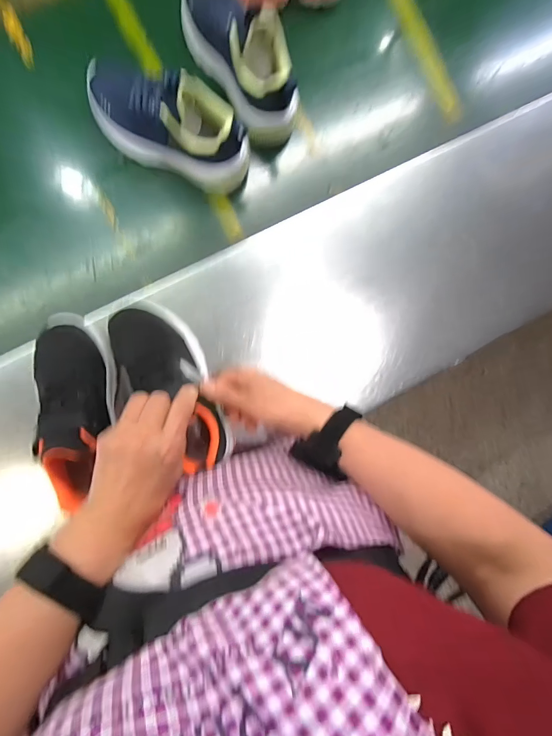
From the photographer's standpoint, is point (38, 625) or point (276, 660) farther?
point (38, 625)

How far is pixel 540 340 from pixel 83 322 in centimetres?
138.8

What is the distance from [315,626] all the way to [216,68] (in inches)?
22.53

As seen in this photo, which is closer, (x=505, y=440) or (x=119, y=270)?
(x=119, y=270)

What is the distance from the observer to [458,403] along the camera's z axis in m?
1.259

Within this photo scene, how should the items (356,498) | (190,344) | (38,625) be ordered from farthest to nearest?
(190,344) → (356,498) → (38,625)

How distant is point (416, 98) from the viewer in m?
0.492

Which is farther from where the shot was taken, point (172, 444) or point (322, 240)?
point (322, 240)

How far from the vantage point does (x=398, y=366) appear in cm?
130.7

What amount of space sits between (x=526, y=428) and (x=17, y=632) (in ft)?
4.960

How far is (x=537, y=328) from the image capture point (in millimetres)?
1217

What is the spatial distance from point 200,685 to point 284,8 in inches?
26.86

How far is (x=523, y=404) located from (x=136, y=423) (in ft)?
4.614

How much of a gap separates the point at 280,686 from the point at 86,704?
0.098 metres

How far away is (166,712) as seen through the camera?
0.166 metres

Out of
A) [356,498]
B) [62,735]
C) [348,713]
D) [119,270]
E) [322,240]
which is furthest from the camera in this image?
[322,240]

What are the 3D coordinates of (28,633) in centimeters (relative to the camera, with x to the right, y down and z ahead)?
(-16.3, 17.5, 24.0)

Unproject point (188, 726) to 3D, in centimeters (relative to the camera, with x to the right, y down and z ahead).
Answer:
(-3.8, 15.6, 15.9)

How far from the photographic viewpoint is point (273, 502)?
305mm

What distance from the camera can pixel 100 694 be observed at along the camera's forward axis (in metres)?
0.180

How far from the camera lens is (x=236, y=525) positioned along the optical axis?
10.87 inches

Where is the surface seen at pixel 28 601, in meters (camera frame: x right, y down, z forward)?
(-0.168, 0.159, 0.248)

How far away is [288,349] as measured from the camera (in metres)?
1.363
